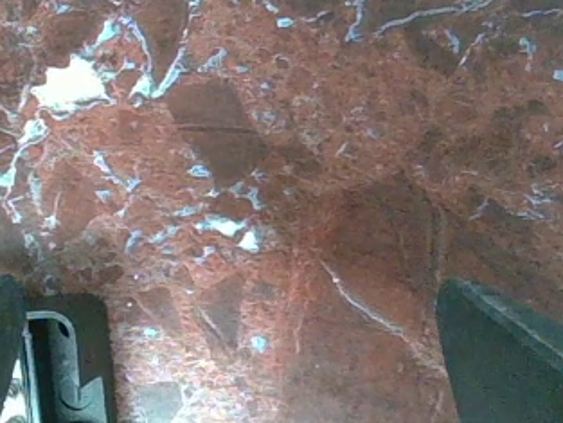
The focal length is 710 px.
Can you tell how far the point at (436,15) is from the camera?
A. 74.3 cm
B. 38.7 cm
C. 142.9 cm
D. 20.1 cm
D.
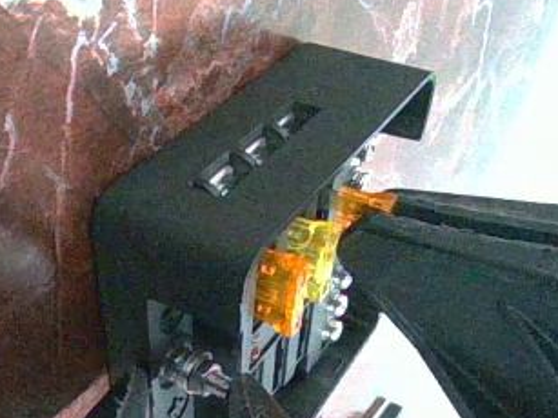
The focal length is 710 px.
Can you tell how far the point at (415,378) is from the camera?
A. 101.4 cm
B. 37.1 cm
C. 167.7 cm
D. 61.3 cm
D.
